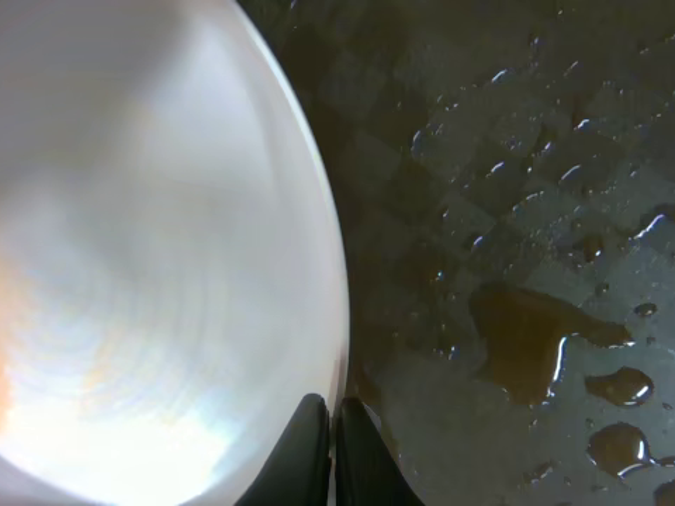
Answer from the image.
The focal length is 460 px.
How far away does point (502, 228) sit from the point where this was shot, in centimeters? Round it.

10 cm

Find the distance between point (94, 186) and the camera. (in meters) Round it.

0.12 m

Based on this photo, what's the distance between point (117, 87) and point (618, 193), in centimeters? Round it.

12 cm

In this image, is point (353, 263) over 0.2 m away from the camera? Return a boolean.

false

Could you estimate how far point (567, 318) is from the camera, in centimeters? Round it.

10 cm

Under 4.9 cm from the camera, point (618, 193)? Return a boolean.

false

